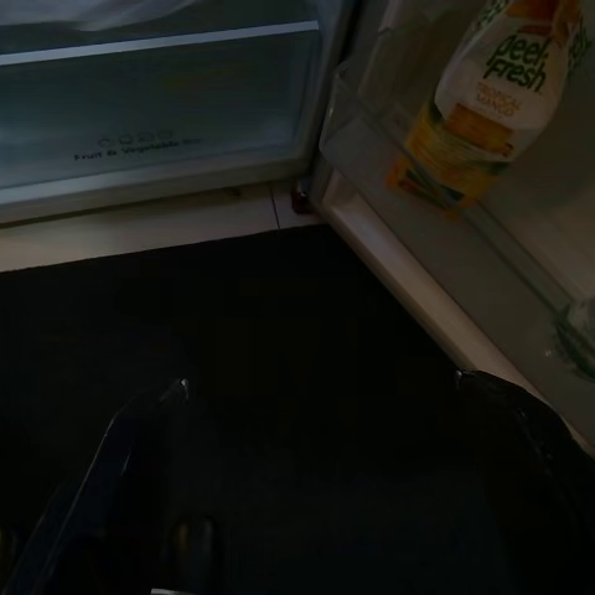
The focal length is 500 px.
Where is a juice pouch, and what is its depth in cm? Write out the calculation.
Location: (496, 96)
Edge pixels: (449, 64), (548, 121)
Apparent size = √((548 - 449)² + (121 - 64)²) = 114 px
True size ≈ 6.3 cm
Distance = focal length × true size / apparent size = 500 × 6.3 / 114 = 27.6 cm
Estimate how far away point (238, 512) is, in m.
0.638
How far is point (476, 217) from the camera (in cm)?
39.7
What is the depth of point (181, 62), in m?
0.506
